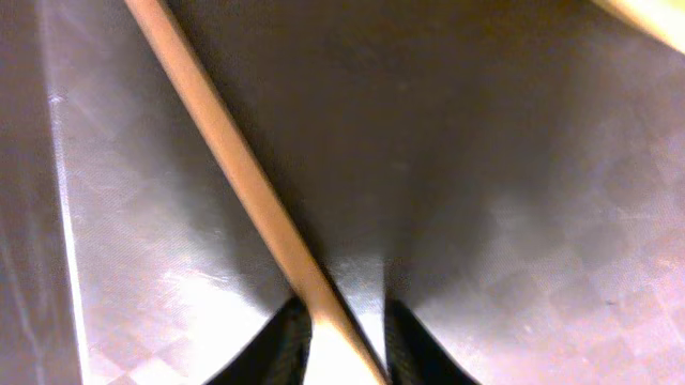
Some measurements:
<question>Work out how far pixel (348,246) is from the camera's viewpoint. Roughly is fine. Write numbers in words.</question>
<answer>eighty-eight millimetres</answer>
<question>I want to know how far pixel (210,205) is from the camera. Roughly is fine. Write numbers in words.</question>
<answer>eighty-four millimetres</answer>
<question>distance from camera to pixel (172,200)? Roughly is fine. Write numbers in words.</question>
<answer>eighty-three millimetres</answer>
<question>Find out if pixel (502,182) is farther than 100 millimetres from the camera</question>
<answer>no</answer>
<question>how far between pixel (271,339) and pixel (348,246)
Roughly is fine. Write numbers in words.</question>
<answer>twenty-nine millimetres</answer>
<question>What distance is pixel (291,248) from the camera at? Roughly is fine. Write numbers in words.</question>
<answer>eighty-seven millimetres</answer>
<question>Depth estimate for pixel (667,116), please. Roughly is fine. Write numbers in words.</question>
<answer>seventy-seven millimetres</answer>
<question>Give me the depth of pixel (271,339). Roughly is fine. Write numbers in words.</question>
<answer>sixty-nine millimetres</answer>
